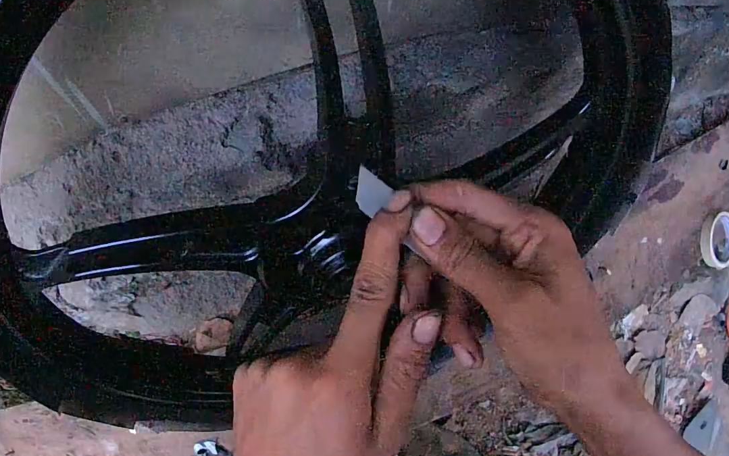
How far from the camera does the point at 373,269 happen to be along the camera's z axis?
7.49 inches

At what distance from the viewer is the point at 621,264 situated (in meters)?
0.500

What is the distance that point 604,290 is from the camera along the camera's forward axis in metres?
0.497

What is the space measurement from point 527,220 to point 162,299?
16.40 inches

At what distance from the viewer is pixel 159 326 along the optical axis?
492 mm

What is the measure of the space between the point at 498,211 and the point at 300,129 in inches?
6.92

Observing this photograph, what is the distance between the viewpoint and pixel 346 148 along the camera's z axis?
323 millimetres

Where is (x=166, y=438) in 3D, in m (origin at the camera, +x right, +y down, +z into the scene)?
(-0.260, 0.284, 0.455)

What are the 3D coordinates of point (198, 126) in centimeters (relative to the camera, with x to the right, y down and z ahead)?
(-12.3, -7.5, 28.3)

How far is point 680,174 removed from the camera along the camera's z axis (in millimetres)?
515

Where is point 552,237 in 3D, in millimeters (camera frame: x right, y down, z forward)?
(91, 5, 186)

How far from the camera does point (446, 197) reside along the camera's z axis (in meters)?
0.203

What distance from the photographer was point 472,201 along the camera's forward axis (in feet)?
0.656

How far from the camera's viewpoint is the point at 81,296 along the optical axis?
0.368 metres
